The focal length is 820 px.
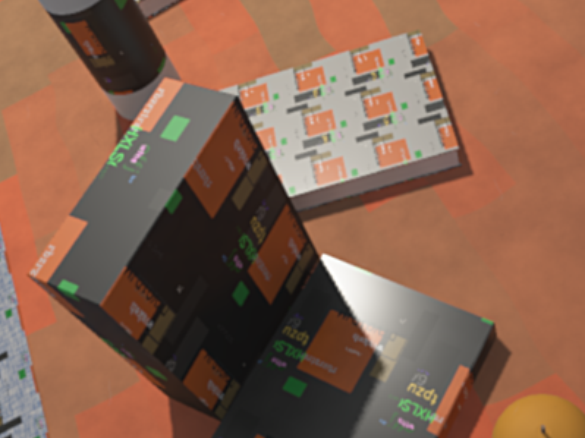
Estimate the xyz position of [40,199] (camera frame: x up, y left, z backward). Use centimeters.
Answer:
(1.9, 25.4, -83.4)

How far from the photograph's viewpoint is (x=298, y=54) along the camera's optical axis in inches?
33.14

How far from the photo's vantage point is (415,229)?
691 millimetres

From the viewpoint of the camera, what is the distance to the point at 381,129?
0.726m

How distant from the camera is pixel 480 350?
59.1 cm

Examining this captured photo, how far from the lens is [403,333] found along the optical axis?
0.615 m

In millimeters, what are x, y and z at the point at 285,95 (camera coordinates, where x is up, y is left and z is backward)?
(117, 7, -781)

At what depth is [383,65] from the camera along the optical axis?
76.7 cm

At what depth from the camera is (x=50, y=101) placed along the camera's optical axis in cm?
91.0

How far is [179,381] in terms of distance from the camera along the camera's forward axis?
22.46 inches

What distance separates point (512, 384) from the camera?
596mm
